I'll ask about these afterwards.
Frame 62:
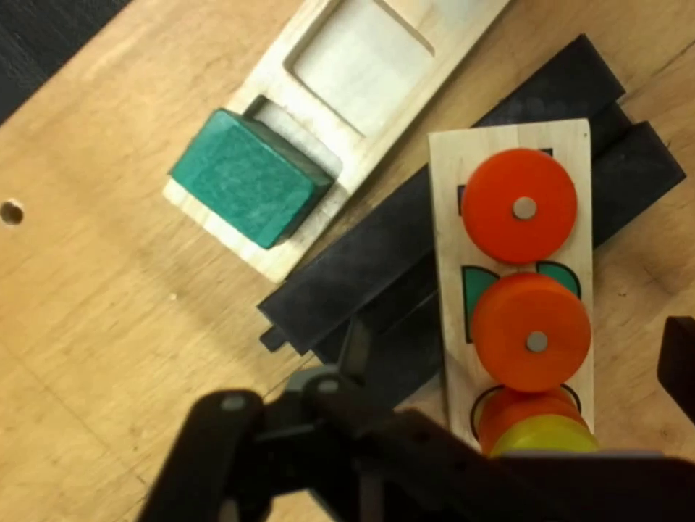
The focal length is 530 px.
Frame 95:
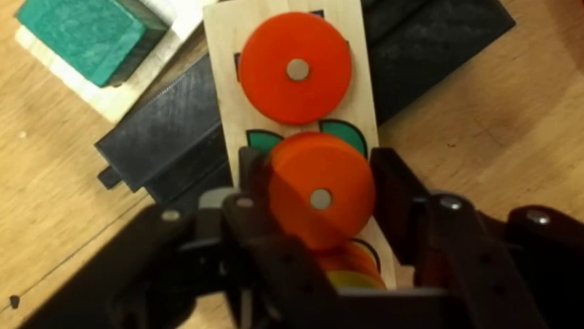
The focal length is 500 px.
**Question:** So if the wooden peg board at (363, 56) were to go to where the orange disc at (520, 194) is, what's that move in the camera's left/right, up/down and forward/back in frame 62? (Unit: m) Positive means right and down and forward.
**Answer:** (0.053, 0.055, -0.030)

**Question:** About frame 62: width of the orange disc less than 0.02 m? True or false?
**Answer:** False

